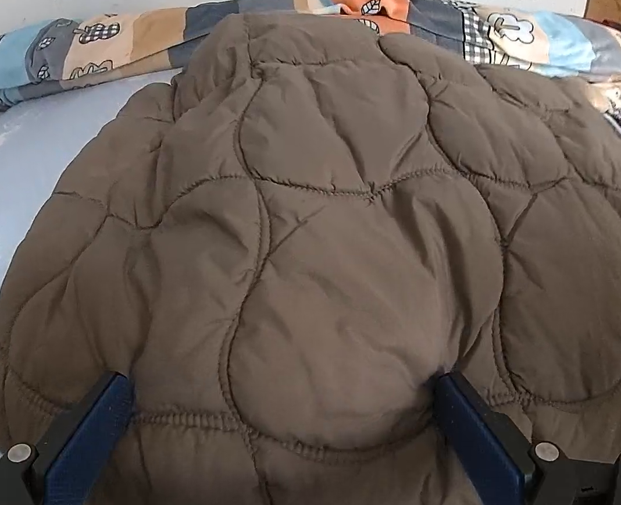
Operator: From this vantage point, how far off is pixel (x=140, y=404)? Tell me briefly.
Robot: Roughly 9.2 cm.
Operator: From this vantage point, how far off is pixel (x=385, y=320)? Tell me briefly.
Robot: Roughly 10.0 cm.
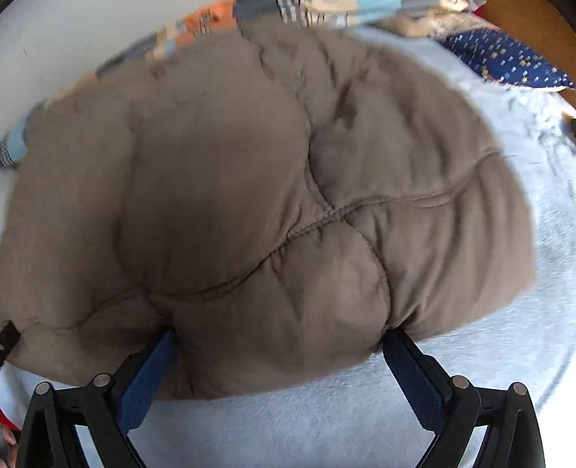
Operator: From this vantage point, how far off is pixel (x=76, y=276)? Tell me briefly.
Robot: Roughly 10.4 cm.
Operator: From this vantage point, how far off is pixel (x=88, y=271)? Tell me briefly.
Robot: Roughly 10.7 cm.
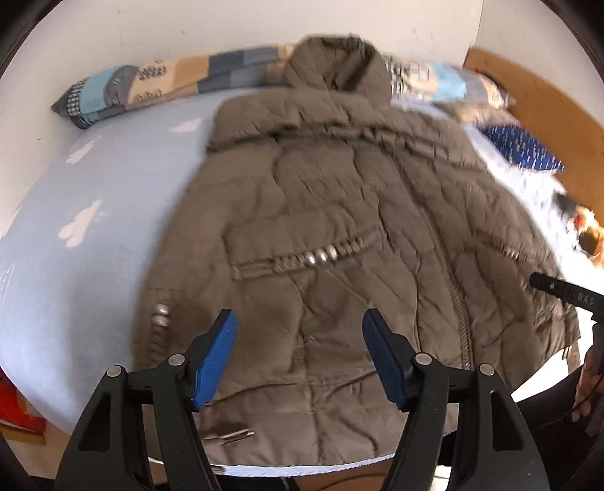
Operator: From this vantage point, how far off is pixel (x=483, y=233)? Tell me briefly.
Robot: Roughly 21.0 cm.
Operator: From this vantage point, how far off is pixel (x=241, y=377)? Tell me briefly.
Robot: Roughly 13.5 cm.
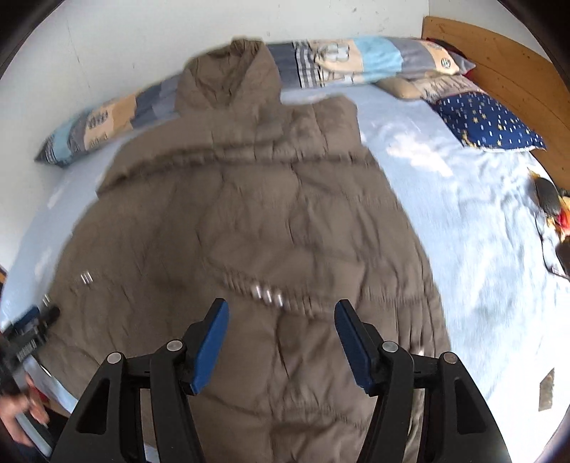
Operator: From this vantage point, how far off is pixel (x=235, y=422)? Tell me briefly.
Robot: Roughly 11.7 cm.
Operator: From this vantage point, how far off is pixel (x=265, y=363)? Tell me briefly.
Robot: Roughly 14.3 cm.
